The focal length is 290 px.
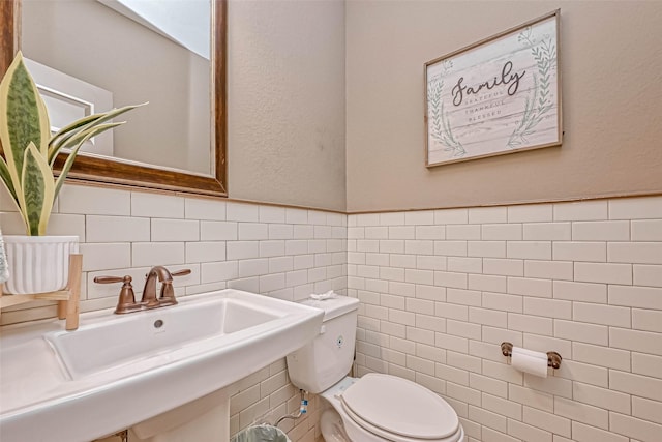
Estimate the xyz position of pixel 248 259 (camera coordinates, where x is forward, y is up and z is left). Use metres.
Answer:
(1.19, -0.16, 0.34)

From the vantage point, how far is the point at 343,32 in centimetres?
179

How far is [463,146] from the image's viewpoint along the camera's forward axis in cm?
134

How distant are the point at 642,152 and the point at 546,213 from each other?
1.10 ft

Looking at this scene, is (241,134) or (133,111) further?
(241,134)

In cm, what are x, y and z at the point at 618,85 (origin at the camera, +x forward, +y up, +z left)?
(103, 49, -103)

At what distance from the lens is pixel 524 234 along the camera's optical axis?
3.90ft

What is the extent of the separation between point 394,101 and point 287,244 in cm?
97

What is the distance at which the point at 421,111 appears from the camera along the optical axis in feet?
4.85

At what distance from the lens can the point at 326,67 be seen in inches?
64.4

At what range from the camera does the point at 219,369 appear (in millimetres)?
537

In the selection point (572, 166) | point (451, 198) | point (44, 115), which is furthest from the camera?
point (451, 198)

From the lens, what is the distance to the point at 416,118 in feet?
4.90

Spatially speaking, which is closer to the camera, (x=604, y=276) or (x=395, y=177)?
(x=604, y=276)

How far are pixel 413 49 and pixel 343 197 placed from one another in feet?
2.84

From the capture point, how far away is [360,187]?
66.9 inches

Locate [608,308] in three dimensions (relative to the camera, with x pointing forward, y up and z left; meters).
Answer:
(1.03, -0.31, -0.99)

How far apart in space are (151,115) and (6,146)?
1.39ft

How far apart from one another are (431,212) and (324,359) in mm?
854

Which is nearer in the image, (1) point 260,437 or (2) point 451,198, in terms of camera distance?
(1) point 260,437

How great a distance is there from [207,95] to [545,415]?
1788mm

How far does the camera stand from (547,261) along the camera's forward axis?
3.75 ft

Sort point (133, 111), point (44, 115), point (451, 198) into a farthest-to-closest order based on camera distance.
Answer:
1. point (451, 198)
2. point (133, 111)
3. point (44, 115)
